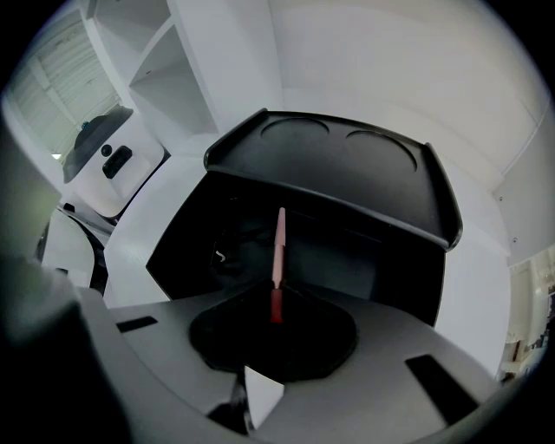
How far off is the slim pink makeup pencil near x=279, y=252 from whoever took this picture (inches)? approximately 4.8 in
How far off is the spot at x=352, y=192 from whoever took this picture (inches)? approximately 3.5 in
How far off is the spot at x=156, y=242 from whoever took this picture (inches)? approximately 6.8 in
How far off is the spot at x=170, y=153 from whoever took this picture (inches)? approximately 12.3 in
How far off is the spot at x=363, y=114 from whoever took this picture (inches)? approximately 8.7 in
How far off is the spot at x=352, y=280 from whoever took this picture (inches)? approximately 4.5 in
